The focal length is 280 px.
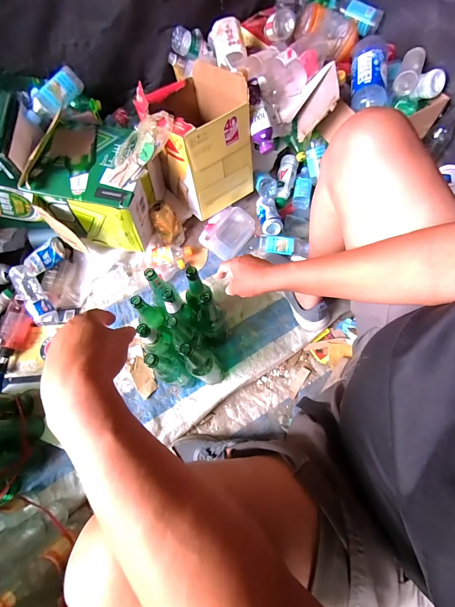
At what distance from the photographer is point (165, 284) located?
725mm

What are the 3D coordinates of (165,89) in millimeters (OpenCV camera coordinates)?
(-188, -644, 851)

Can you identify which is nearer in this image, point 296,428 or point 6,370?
point 296,428

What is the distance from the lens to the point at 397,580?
11.45 inches

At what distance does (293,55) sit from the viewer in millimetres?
782

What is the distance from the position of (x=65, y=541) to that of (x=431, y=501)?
2.367ft

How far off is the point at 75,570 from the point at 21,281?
787mm

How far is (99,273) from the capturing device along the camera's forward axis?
0.922m

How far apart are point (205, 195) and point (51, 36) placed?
0.588 m

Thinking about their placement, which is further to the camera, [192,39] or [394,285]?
[192,39]

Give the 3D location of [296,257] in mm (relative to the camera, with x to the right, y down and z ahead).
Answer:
(218, -144, 893)

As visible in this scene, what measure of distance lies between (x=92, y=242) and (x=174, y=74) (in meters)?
0.667

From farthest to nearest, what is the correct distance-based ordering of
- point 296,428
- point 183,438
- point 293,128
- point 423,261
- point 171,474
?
point 293,128 > point 183,438 > point 296,428 > point 423,261 > point 171,474

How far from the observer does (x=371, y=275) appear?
386mm

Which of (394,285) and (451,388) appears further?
(394,285)

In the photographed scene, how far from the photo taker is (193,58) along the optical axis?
3.022ft

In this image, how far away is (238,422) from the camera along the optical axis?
2.489ft

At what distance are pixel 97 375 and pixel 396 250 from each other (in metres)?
0.380

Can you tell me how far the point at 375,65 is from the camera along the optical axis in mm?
732

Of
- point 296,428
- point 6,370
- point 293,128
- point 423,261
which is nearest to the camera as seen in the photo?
point 423,261

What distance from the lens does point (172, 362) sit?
638 mm

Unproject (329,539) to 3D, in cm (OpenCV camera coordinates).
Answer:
(10.6, 24.6, 29.4)

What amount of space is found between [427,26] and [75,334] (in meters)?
1.126
